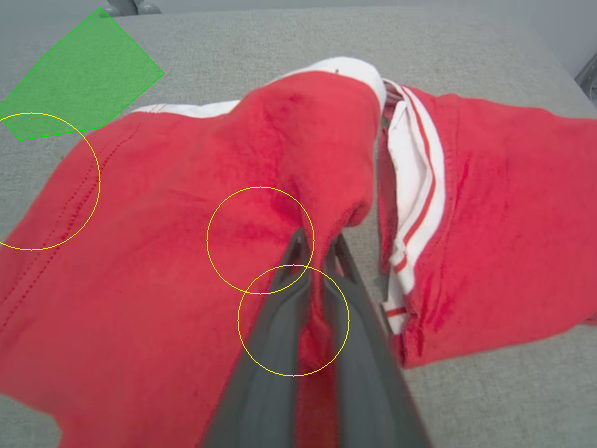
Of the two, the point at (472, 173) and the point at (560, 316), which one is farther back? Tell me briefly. The point at (472, 173) sits farther back.
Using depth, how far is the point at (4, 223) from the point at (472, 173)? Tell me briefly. Around 28.1 cm, point to point.
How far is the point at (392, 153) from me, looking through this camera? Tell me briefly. Looks like 17.2 cm.
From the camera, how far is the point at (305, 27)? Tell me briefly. About 29.4 cm.
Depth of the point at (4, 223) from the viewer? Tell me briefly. Depth: 19.2 cm.
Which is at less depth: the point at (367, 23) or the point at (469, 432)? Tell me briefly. That would be the point at (469, 432).
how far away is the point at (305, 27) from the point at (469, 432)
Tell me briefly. About 34.0 cm, straight-line.
